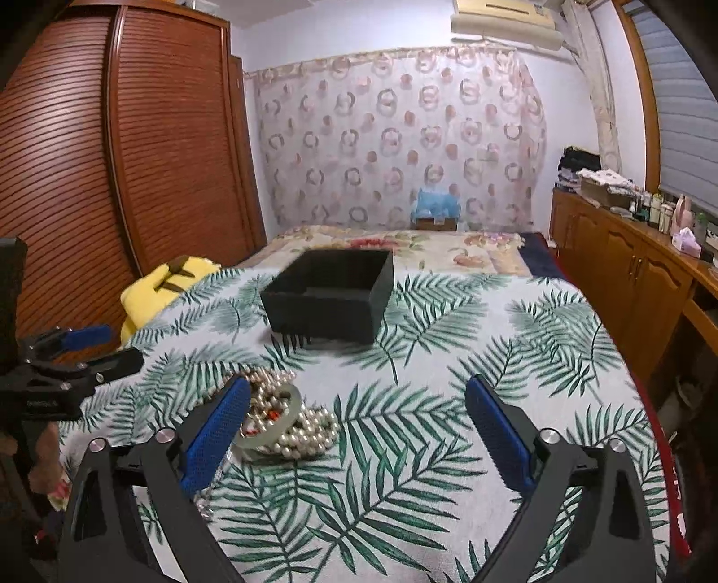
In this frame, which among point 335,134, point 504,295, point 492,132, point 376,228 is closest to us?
point 504,295

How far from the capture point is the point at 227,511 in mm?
141

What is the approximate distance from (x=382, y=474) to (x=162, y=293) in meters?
0.746

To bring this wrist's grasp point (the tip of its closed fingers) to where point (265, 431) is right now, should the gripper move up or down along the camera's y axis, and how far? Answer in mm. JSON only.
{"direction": "down", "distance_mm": 55}

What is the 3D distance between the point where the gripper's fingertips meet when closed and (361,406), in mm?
107

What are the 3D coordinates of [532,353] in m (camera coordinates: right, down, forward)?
(0.181, 0.053, 0.242)

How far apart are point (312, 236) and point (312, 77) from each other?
145.5 centimetres

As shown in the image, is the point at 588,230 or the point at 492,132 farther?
the point at 492,132

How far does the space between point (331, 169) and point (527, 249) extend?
1.592 meters

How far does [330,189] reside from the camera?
2.133m

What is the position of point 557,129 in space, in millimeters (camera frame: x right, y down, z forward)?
(1536, -1331, 1386)

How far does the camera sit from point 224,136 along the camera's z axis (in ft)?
3.564

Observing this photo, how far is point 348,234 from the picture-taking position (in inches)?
58.95

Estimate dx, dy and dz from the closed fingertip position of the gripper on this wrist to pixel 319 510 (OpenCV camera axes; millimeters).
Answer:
(-27, 103, 17)

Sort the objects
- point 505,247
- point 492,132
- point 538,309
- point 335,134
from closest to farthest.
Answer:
point 538,309
point 505,247
point 492,132
point 335,134

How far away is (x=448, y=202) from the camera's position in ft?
6.341

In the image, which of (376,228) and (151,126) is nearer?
(151,126)

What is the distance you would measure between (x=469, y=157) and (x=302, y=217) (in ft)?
4.861

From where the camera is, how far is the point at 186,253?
0.981 metres

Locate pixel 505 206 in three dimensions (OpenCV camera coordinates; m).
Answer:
(1.139, -0.745, 1.831)

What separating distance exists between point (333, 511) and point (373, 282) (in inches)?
11.44

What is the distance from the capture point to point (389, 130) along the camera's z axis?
1795 millimetres

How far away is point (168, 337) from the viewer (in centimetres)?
33.9

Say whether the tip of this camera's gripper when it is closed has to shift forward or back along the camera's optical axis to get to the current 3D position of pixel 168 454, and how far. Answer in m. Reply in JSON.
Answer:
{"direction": "back", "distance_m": 0.073}

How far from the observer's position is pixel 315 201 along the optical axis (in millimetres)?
2210

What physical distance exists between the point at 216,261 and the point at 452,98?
6.327ft

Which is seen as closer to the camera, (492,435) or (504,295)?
(492,435)
